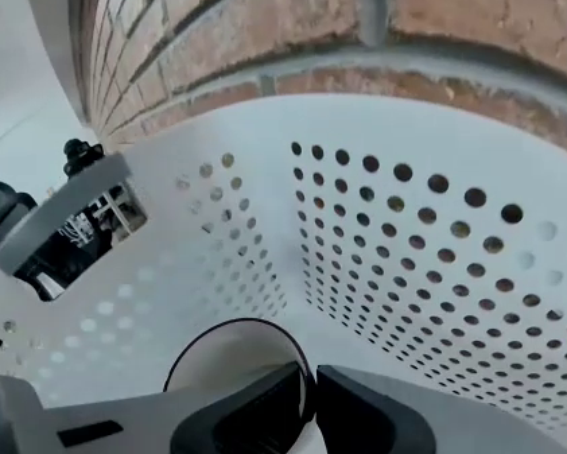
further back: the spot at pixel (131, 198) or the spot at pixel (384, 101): The spot at pixel (131, 198)
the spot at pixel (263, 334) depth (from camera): 11 cm
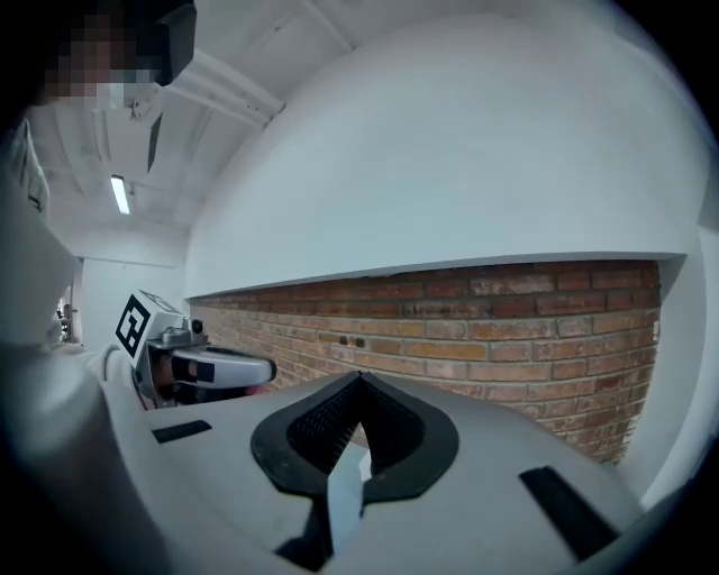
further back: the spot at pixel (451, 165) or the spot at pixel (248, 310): The spot at pixel (248, 310)
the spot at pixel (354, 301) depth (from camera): 60 cm
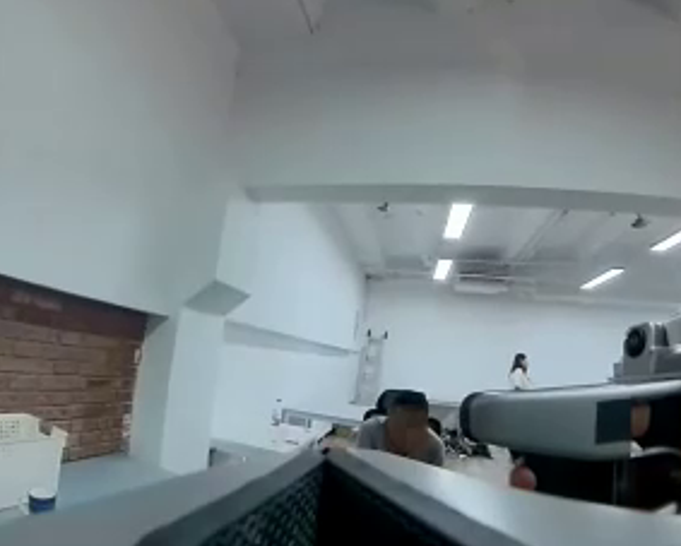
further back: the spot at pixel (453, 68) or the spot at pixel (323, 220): The spot at pixel (323, 220)
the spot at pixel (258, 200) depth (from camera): 196 cm
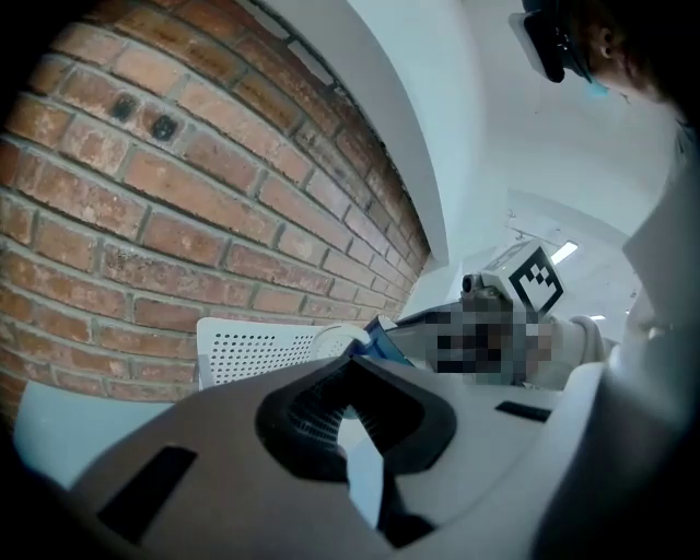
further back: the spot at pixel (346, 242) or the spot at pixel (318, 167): The spot at pixel (346, 242)
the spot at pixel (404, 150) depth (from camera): 29 cm
